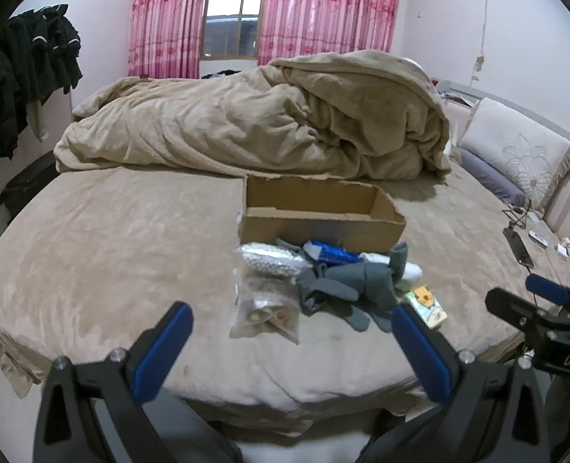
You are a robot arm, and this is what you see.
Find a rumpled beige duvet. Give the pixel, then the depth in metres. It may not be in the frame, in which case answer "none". (273, 111), 0.480 m
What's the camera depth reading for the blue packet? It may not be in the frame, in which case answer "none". Approximately 0.296 m.
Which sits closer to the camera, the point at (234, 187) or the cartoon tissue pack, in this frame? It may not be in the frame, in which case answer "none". The cartoon tissue pack.
